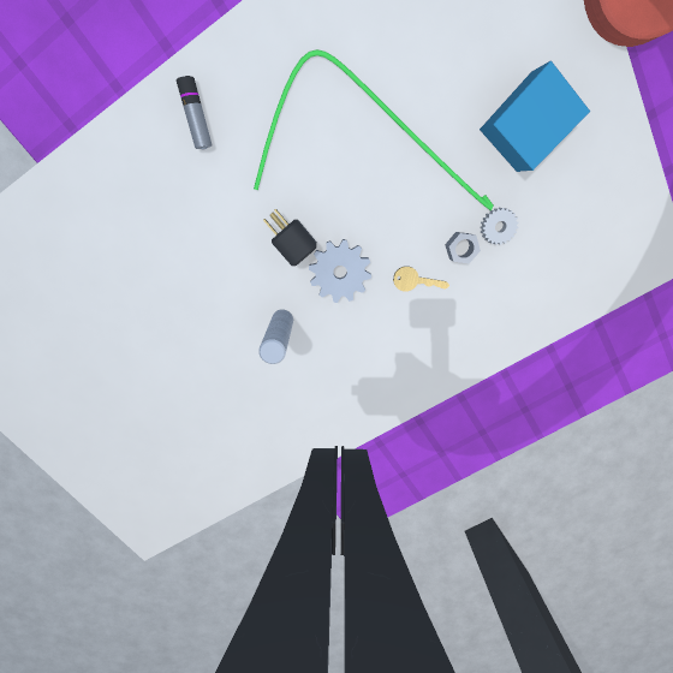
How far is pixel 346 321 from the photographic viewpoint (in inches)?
15.54

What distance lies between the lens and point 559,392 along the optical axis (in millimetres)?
431

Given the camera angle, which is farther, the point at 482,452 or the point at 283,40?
the point at 482,452

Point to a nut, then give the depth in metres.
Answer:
(469, 254), 0.365 metres

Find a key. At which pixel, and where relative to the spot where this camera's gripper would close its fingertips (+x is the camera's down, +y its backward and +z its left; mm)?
(414, 279), offset (-86, -276, -73)

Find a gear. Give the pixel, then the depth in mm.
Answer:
[335,260], 365 mm

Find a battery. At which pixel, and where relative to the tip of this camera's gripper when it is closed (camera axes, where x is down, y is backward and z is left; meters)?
[194,112], offset (-0.210, -0.213, 0.114)

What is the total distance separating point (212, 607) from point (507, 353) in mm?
1623

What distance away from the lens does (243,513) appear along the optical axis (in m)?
1.348

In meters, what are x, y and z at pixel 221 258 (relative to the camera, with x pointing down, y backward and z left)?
(-0.072, -0.370, 0.107)

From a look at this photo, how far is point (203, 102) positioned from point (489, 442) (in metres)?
0.441

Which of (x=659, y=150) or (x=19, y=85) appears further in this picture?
(x=659, y=150)

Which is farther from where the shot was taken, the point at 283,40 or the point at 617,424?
the point at 617,424

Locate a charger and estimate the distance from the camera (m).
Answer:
[292, 239], 0.336 m

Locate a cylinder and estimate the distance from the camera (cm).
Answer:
(277, 337), 31.7 cm

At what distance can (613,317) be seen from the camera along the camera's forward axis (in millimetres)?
402

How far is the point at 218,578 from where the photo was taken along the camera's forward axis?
145.1 centimetres

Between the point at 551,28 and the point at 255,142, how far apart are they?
25.3 cm

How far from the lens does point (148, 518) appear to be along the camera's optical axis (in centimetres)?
47.6

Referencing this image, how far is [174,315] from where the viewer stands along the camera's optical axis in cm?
38.8

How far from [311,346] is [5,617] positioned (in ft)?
6.377

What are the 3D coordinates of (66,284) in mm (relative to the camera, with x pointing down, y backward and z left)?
(-49, -374, 255)

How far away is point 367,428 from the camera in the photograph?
43.9cm
